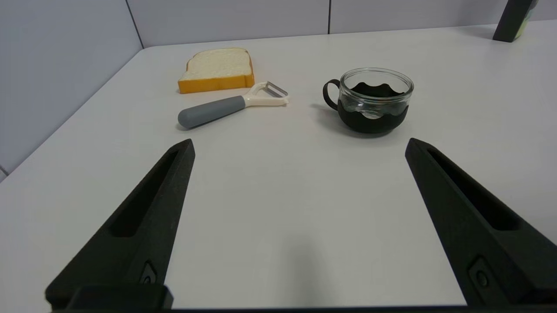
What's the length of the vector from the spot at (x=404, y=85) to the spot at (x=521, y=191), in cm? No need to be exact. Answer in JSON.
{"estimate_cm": 15}
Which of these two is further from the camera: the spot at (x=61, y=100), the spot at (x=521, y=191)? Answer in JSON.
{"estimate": "spot at (x=61, y=100)"}
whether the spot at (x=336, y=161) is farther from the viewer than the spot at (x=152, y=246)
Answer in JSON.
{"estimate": true}
